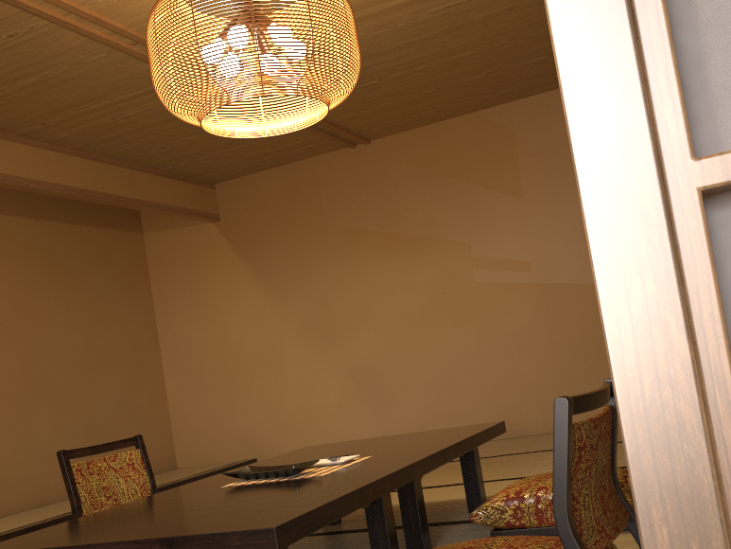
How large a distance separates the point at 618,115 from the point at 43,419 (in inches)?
258

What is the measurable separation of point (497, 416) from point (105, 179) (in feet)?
11.1

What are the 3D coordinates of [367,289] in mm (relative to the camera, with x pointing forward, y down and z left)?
(6792, 120, -16)

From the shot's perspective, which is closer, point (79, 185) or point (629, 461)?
point (629, 461)

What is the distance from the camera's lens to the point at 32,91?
4.78 meters

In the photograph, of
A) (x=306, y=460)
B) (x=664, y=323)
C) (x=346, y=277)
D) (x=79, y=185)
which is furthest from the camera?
(x=346, y=277)

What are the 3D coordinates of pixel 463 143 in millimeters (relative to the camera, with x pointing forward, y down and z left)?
(6512, -1009, -760)

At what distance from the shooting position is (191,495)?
275 centimetres

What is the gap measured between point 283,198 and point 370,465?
4.62 metres

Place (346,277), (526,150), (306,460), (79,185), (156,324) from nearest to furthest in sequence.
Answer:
(306,460) < (79,185) < (526,150) < (346,277) < (156,324)

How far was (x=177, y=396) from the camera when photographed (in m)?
7.51

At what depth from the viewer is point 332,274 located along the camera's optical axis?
693 cm

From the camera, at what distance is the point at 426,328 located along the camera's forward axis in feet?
21.6

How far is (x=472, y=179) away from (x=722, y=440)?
6314 mm

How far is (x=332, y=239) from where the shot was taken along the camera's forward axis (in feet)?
22.8

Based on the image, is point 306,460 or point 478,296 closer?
point 306,460

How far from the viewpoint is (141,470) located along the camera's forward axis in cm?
391

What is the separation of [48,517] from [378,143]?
366cm

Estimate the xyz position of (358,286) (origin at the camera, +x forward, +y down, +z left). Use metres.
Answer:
(6.82, 0.10, 0.05)

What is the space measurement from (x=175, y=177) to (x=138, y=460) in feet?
11.4

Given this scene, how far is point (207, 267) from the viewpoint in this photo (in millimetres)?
7434

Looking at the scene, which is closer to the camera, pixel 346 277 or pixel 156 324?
pixel 346 277

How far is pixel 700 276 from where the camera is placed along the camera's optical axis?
0.25 metres
